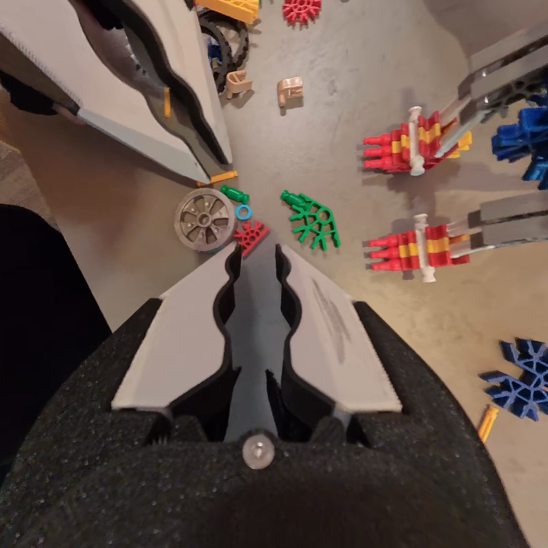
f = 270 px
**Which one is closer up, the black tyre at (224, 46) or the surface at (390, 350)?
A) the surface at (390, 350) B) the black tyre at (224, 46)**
A

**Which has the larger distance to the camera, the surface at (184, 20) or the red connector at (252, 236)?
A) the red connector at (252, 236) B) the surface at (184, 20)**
A

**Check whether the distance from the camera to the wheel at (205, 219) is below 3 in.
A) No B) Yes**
A

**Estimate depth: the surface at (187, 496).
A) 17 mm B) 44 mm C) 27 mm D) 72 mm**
B

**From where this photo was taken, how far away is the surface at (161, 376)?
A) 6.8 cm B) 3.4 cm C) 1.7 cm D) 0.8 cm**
A

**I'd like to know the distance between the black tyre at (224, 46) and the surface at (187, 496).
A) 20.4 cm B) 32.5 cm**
A

